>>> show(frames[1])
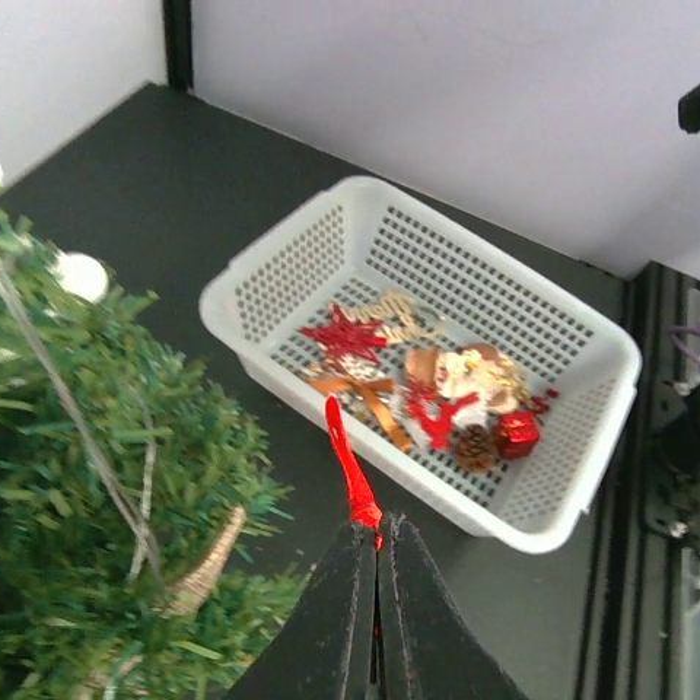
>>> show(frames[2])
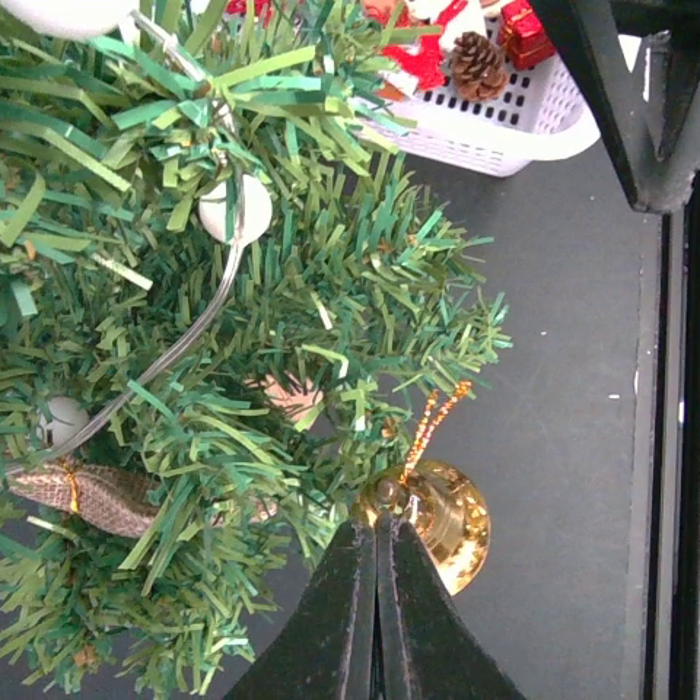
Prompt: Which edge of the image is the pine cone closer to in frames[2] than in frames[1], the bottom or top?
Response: top

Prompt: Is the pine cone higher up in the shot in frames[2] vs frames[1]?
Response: yes

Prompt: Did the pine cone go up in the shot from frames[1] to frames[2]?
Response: yes

